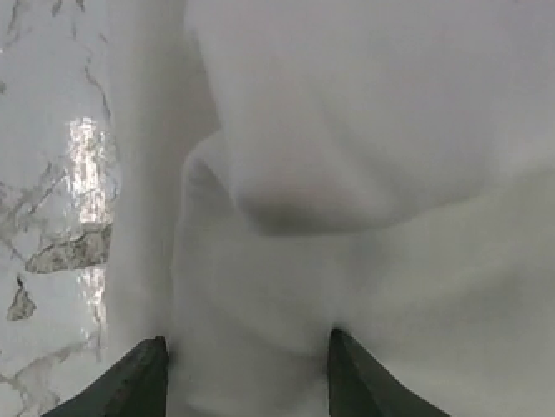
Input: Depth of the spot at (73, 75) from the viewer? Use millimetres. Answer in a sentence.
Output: The depth of the spot at (73, 75) is 144 mm.
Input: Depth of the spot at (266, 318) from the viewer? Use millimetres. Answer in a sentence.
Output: The depth of the spot at (266, 318) is 144 mm.
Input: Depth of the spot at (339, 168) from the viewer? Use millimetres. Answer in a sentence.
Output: The depth of the spot at (339, 168) is 133 mm.
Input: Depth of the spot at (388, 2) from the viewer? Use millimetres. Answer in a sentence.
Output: The depth of the spot at (388, 2) is 129 mm.
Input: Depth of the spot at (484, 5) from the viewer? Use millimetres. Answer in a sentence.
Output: The depth of the spot at (484, 5) is 127 mm.
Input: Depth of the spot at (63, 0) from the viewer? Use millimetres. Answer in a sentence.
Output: The depth of the spot at (63, 0) is 141 mm.
